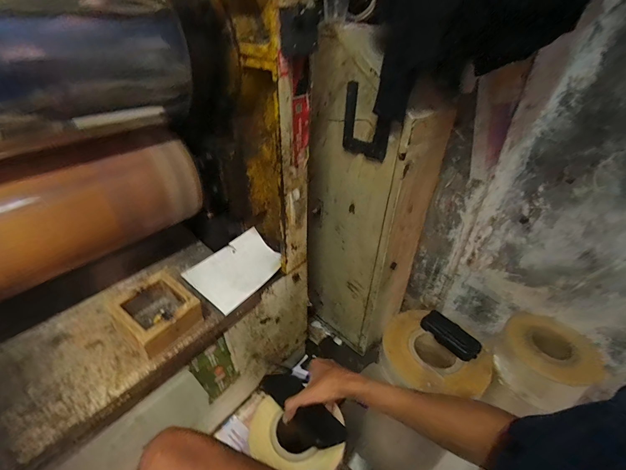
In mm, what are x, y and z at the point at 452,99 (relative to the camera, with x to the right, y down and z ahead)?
(340, -329, 749)

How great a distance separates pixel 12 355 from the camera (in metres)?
0.551

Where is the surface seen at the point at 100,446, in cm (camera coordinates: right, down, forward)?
(-37.9, 37.7, 54.8)

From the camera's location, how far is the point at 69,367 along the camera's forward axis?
550 millimetres

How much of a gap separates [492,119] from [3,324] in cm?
113.1

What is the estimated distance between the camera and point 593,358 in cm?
65.0

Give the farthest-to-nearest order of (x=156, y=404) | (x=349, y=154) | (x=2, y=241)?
(x=349, y=154) → (x=156, y=404) → (x=2, y=241)

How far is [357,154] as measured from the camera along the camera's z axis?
2.545ft

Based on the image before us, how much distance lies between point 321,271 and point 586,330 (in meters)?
0.767

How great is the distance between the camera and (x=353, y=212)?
87.3 cm

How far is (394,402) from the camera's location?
0.430m

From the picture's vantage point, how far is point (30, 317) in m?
0.604

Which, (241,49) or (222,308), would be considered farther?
(222,308)

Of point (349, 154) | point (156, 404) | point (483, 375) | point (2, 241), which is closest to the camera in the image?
point (2, 241)

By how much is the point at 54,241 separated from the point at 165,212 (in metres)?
0.178

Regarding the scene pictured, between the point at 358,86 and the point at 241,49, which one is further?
the point at 358,86

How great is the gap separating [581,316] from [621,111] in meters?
0.536

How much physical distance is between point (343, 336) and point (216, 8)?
1.023 m

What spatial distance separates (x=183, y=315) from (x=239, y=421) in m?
0.429

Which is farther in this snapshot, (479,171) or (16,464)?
(479,171)

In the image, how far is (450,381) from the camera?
515 millimetres

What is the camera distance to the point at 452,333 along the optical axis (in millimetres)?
592

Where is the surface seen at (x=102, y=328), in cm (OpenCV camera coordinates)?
(-41.6, 18.3, 60.6)
